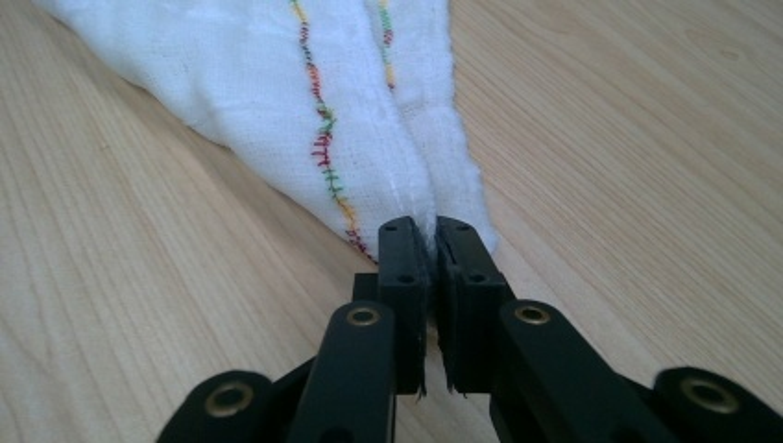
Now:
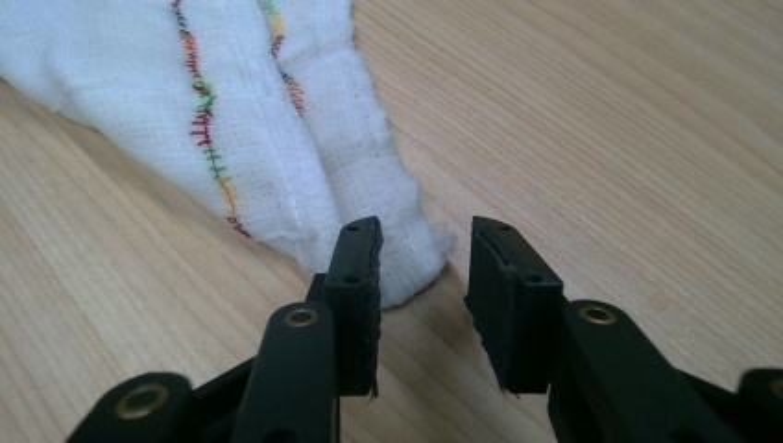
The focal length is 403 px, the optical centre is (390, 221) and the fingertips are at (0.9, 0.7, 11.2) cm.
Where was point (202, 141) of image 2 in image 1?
[322, 161]
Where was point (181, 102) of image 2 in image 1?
[306, 124]
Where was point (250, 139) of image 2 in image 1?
[365, 161]
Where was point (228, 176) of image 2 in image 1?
[344, 196]
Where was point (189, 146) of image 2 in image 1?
[310, 166]
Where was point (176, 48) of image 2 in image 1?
[303, 77]
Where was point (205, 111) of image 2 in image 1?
[326, 133]
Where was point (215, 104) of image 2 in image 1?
[334, 127]
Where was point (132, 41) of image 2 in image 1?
[267, 69]
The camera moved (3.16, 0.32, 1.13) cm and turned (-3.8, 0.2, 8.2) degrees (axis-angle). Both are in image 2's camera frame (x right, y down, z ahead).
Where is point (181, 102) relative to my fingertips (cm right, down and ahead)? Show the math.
In image 1: (306, 124)
Lens distortion: small
With the camera's turn undone = (306, 124) rotated by (3.8, -0.2, -8.2) degrees = (288, 109)
Shift in x = 288 - 181 = 107 px
Pixels from centre = 288 - 390 = -102 px
Depth = (focal length * move right - pixels from centre * move ahead) / shift = (403 * 3.16 - (-102) * 1.13) / 107 = (1273.48 - (-115.26)) / 107 = 1388.74 / 107 = 13.0 cm
Right of the camera = (x - centre x) * depth / focal length = (181 - 390) * 13.0 / 403 = -6.7 cm
Down from the camera = (y - centre y) * depth / focal length = (102 - 221) * 13.0 / 403 = -3.8 cm
From the fingertips = (right, down, depth) - fingertips = (-6.7, -3.8, 13.0) - (0.9, 0.7, 11.2) = (-7.6, -4.5, 1.8) cm
Would the fingertips close on that exact spot? no
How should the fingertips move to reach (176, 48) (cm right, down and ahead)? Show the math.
In image 1: (303, 77)
Lens distortion: small
With the camera's turn undone = (303, 77) rotated by (3.8, -0.2, -8.2) degrees = (277, 61)
Shift in x = 277 - 176 = 101 px
Pixels from centre = 277 - 390 = -113 px
Depth = (focal length * move right - pixels from centre * move ahead) / shift = (403 * 3.16 - (-113) * 1.13) / 101 = (1273.48 - (-127.69)) / 101 = 1401.17 / 101 = 13.9 cm
Right of the camera = (x - centre x) * depth / focal length = (176 - 390) * 13.9 / 403 = -7.4 cm
Down from the camera = (y - centre y) * depth / focal length = (48 - 221) * 13.9 / 403 = -6.0 cm
From the fingertips = (right, down, depth) - fingertips = (-7.4, -6.0, 13.9) - (0.9, 0.7, 11.2) = (-8.3, -6.7, 2.7) cm
Would the fingertips close on that exact spot? no
